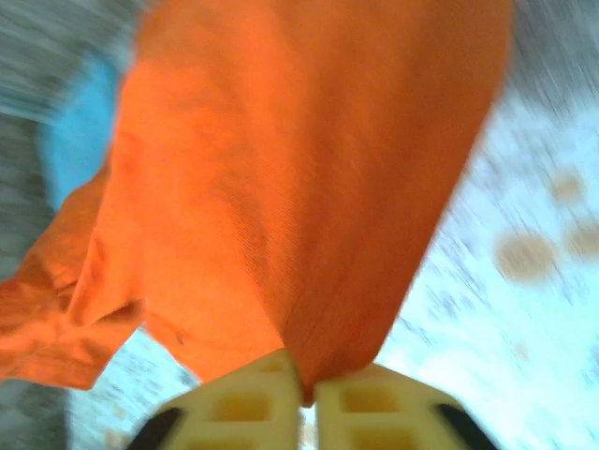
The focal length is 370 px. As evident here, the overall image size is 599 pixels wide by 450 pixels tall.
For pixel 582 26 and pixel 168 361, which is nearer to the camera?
pixel 582 26

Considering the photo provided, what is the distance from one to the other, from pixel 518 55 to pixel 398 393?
11.45 inches

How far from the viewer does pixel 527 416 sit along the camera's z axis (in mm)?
254

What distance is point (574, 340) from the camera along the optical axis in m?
0.24

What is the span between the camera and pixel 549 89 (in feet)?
0.84

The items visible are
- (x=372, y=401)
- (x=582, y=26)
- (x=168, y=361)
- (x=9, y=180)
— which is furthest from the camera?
(x=9, y=180)

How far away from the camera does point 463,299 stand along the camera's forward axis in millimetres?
282

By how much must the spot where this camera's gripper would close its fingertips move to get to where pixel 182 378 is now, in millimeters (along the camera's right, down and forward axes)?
(-156, 164, 379)

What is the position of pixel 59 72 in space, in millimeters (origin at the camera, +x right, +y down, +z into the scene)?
(-493, -308, 734)

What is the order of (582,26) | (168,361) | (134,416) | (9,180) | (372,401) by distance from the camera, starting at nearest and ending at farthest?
(372,401) → (582,26) → (168,361) → (134,416) → (9,180)

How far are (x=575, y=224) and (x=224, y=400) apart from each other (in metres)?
0.27

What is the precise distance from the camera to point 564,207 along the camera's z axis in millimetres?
247

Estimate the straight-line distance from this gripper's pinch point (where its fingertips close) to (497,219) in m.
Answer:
0.23

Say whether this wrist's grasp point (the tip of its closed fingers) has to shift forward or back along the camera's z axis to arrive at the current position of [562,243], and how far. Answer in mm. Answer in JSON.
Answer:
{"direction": "forward", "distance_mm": 153}

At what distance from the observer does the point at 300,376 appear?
7.4 cm

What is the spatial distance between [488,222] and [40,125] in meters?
0.92

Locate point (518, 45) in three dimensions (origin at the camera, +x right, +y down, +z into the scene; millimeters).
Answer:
(160, -133, 268)

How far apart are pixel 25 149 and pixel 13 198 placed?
0.365 ft

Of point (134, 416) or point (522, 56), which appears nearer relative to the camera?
point (522, 56)

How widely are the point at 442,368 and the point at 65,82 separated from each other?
2.884ft

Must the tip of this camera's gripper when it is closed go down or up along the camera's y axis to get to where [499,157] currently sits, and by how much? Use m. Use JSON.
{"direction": "up", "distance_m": 0.086}

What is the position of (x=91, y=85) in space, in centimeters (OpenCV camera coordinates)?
(-35.1, -23.1, 60.2)

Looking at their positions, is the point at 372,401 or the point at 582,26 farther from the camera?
the point at 582,26

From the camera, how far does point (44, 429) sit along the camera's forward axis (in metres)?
0.69

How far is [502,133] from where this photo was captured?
0.27 metres

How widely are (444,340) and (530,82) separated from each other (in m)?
0.20

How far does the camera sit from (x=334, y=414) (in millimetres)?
61
